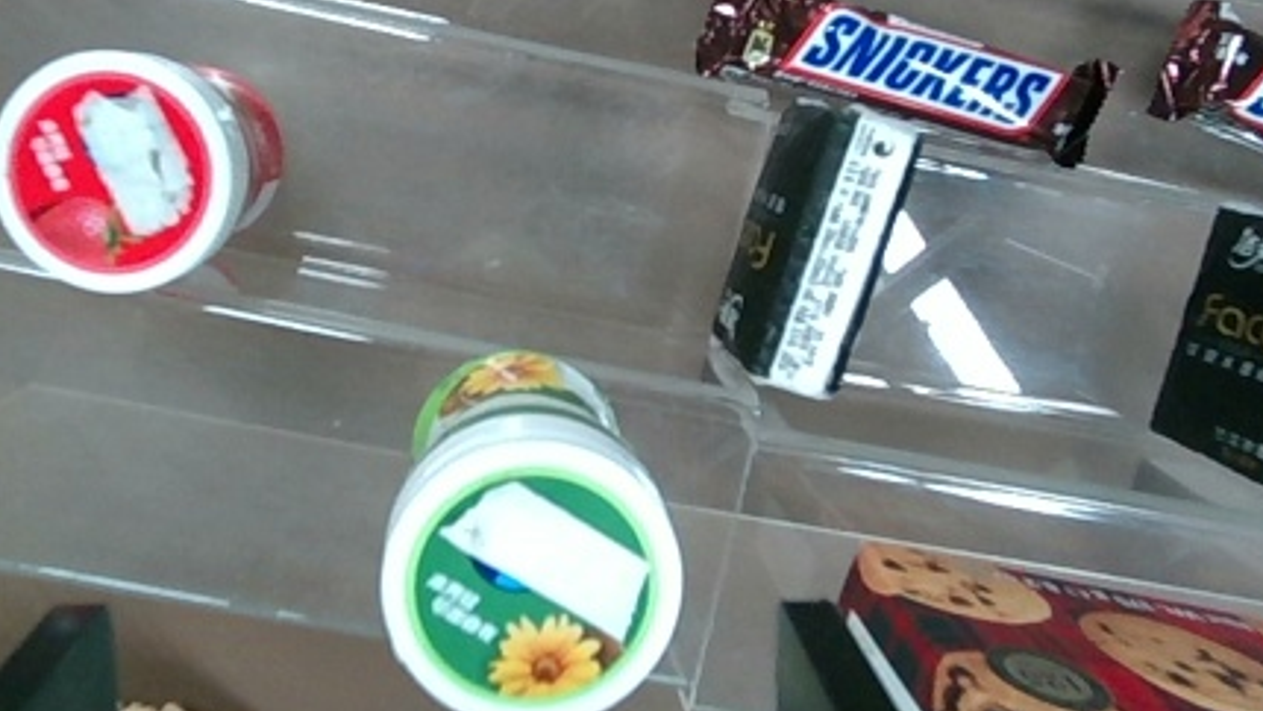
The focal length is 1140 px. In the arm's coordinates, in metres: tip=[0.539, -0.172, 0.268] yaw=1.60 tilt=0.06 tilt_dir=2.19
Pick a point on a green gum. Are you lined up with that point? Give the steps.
Green gum: at (536, 562)
Going straight down, the gripper lands at: (454, 495)
Error right in the picture ≈ 0.015 m
Error up in the picture ≈ -0.014 m
Picture right, in the arm's axes = (cos(yaw), sin(yaw)) = (cos(1.60), sin(1.60)) = (-0.029, 1.000)
Picture up, in the arm's axes = (-sin(yaw), cos(yaw)) = (-1.000, -0.029)
Move = error right × picture right + error up × picture up = 0.015 × (-0.029, 1.000) + (-0.014) × (-1.000, -0.029) = (0.014, 0.015) m
New position = tip + move = (0.539, -0.172) + (0.014, 0.015) = (0.553, -0.157) m
Length of the move = √(0.014² + 0.015²) = 0.021 m
Lined up (within 0.02 m)? 0.021 ≥ 0.02, so no
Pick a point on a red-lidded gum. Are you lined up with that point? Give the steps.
Red-lidded gum: at (130, 171)
Going straight down, the gripper lands at: (454, 495)
Error right in the picture ≈ -0.071 m
Error up in the picture ≈ 0.058 m
Picture right, in the arm's axes = (cos(yaw), sin(yaw)) = (cos(1.60), sin(1.60)) = (-0.029, 1.000)
Picture up, in the arm's axes = (-sin(yaw), cos(yaw)) = (-1.000, -0.029)
Move = error right × picture right + error up × picture up = -0.071 × (-0.029, 1.000) + 0.058 × (-1.000, -0.029) = (-0.056, -0.073) m
New position = tip + move = (0.539, -0.172) + (-0.056, -0.073) = (0.483, -0.245) m
Length of the move = √((-0.056)² + (-0.073)²) = 0.092 m
Lined up (within 0.02 m)? 0.092 ≥ 0.02, so no
